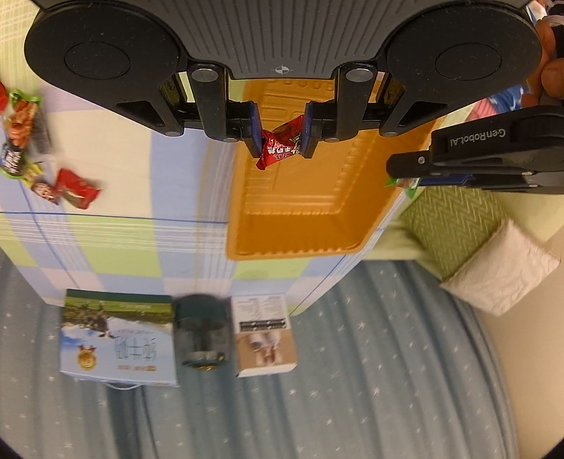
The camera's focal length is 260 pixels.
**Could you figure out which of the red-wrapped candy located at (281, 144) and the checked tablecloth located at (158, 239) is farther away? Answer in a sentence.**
Of the red-wrapped candy located at (281, 144) and the checked tablecloth located at (158, 239), the more distant from the viewpoint is the checked tablecloth.

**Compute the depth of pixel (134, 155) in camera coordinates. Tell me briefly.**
Looking through the camera, pixel (134, 155) is about 275 millimetres away.

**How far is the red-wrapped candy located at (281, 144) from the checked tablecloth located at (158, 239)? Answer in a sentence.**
Measured in 3D, the distance from the red-wrapped candy located at (281, 144) to the checked tablecloth located at (158, 239) is 338 millimetres.

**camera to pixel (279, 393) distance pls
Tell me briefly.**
The distance from the camera to pixel (279, 393) is 667 millimetres.

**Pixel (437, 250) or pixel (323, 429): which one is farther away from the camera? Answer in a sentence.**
Out of pixel (437, 250) and pixel (323, 429), the one further from the camera is pixel (437, 250).

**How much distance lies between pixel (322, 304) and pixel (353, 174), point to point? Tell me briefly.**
Straight-line distance, pixel (322, 304) to pixel (353, 174): 694 millimetres.

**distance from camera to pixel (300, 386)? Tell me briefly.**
Along the camera's viewing axis, pixel (300, 386) is 696 millimetres out.

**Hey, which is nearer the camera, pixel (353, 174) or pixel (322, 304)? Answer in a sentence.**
Between pixel (353, 174) and pixel (322, 304), the lens is nearest to pixel (353, 174).

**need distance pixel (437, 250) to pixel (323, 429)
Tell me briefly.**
From pixel (437, 250) to pixel (323, 429) it is 828 millimetres.

